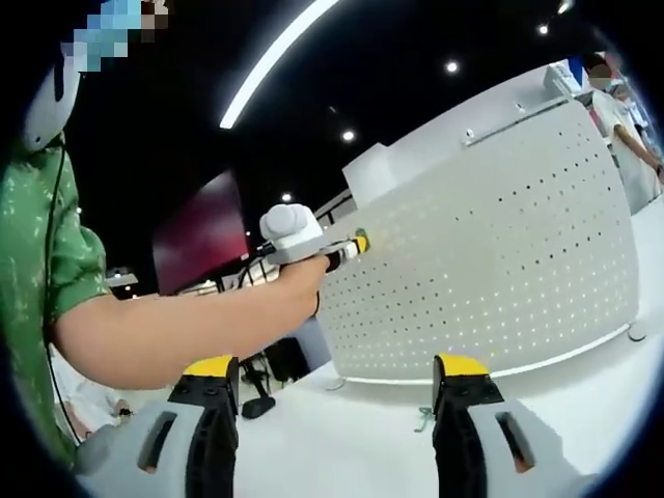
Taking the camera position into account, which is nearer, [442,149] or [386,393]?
[386,393]

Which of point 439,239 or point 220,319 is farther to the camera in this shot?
point 439,239

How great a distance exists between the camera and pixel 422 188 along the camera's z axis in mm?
324

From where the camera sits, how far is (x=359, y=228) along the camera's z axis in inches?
16.55

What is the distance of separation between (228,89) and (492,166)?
7.896 feet

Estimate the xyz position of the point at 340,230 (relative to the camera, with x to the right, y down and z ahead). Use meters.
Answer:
(0.011, -0.054, 0.453)

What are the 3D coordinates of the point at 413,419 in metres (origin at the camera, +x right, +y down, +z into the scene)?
(0.125, 0.261, 0.264)

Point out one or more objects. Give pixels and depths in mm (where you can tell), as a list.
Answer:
- plate (497, 249): 257 mm
- white table (363, 445)

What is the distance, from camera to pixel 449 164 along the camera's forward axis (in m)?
0.285

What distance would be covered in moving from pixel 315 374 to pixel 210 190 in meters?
0.760

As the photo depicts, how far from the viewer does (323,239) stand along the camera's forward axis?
296mm

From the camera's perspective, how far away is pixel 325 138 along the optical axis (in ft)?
9.249

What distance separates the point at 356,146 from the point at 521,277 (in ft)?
10.891

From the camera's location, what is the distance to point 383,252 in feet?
1.290

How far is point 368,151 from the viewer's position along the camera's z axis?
283.5 cm

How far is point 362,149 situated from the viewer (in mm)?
3026

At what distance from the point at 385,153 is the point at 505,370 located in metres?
3.012

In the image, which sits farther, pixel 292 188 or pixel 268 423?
pixel 292 188
